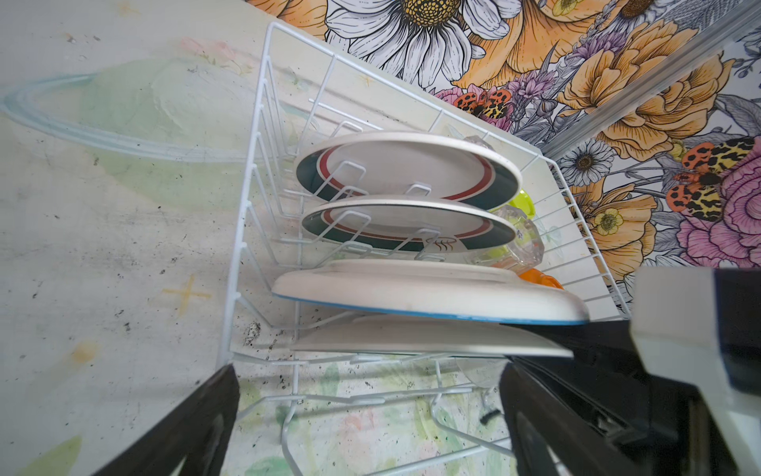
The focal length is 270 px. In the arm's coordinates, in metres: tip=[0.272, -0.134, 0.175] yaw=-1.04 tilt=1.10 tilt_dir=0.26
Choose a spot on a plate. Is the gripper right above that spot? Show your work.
Plate: pixel (466, 174)
Going straight down, the gripper lands at: (273, 400)
Error right in the image ≈ 0.090 m
Error up in the image ≈ 0.137 m
Image right, in the arm's axes = (cos(yaw), sin(yaw)) = (cos(-1.04), sin(-1.04)) = (0.506, -0.862)
Image up, in the arm's axes = (-sin(yaw), cos(yaw)) = (0.862, 0.506)
Move = error right × image right + error up × image up = 0.090 × (0.506, -0.862) + 0.137 × (0.862, 0.506) = (0.164, -0.008) m
New position = tip + move = (0.272, -0.134) + (0.164, -0.008) = (0.436, -0.142) m
Distance to move = √(0.164² + (-0.008)²) = 0.164 m
Lined up (within 0.02 m)? 0.164 ≥ 0.02, so no
